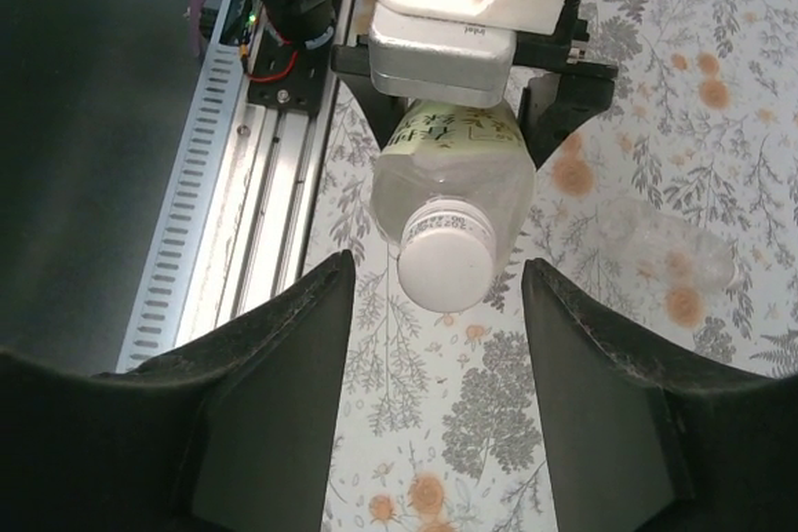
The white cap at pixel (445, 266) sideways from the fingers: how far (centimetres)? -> Right by 0.2 cm
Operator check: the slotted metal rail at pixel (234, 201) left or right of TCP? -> Left
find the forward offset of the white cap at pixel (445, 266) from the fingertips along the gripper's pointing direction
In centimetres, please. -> Around 0.6 cm
